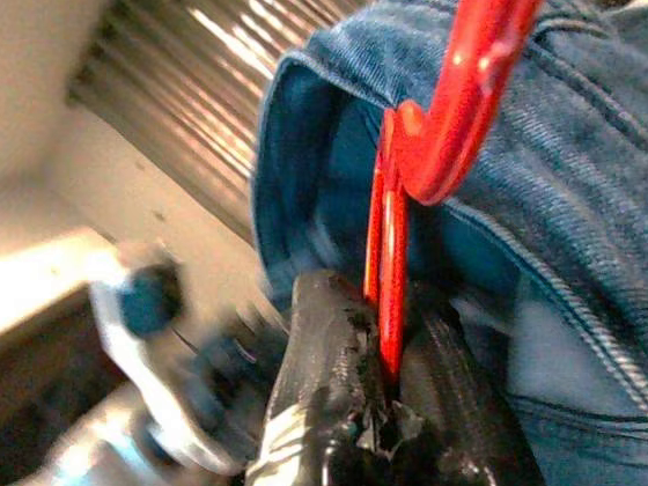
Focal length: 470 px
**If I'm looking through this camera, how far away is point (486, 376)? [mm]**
66

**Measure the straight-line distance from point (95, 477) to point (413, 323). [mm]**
231

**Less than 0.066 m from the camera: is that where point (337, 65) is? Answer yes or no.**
No

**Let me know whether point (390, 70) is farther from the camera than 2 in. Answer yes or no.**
Yes

